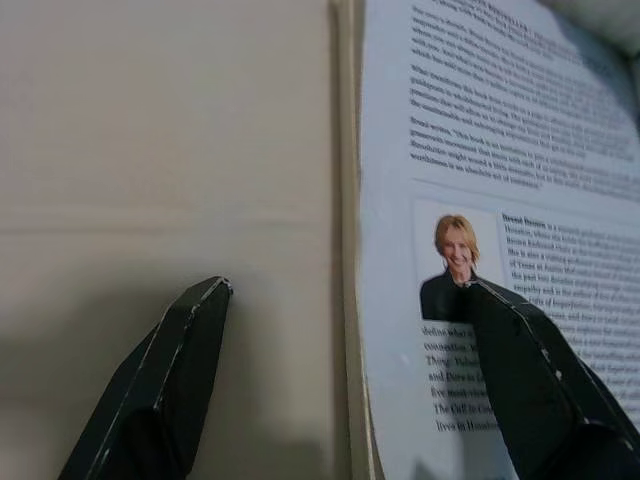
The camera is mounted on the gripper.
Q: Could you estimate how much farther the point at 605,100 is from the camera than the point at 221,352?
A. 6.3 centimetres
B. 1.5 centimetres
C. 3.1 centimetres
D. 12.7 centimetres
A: A. 6.3 centimetres
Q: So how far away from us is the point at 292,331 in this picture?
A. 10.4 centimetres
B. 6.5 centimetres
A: A. 10.4 centimetres
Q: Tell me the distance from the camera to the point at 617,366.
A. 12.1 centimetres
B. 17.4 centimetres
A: A. 12.1 centimetres
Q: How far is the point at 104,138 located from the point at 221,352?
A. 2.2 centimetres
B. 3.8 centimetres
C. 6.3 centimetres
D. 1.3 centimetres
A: C. 6.3 centimetres
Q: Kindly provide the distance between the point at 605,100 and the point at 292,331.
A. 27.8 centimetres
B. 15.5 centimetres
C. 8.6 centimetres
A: B. 15.5 centimetres
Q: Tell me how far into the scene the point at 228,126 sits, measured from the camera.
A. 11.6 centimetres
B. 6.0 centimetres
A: A. 11.6 centimetres
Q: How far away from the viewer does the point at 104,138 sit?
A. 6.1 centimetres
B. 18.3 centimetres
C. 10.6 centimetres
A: C. 10.6 centimetres
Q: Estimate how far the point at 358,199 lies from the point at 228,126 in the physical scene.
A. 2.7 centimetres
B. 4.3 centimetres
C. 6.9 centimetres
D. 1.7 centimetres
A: B. 4.3 centimetres
